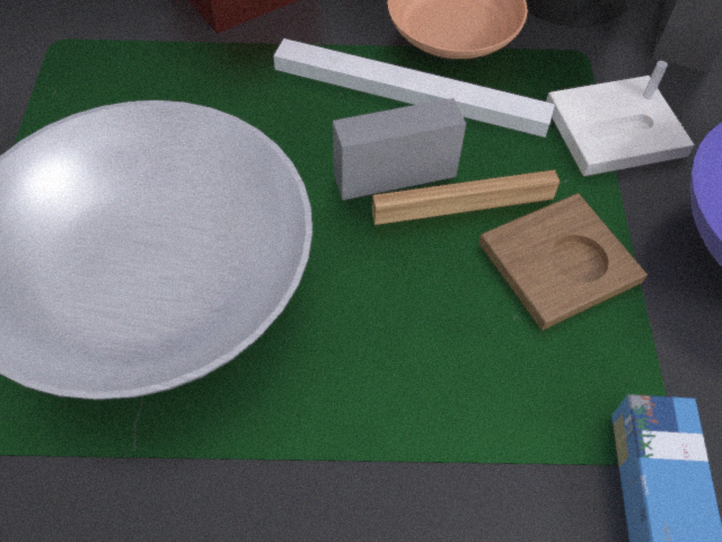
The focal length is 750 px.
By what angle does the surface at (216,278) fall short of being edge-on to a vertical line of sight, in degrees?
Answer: 88 degrees
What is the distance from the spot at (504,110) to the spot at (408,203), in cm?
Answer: 10 cm
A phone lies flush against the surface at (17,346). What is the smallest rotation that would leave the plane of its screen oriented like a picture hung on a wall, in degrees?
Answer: 42 degrees
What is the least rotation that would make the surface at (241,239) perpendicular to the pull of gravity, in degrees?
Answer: 31 degrees
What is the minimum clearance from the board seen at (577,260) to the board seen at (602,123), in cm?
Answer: 2 cm
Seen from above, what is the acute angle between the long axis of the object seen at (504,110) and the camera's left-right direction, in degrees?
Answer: 18 degrees
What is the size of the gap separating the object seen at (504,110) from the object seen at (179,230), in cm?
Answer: 9 cm
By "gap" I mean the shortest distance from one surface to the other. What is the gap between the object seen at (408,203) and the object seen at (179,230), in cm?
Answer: 5 cm
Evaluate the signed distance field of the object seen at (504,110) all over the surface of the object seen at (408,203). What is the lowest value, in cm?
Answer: 4 cm
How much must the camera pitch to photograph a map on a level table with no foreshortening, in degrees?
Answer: 33 degrees
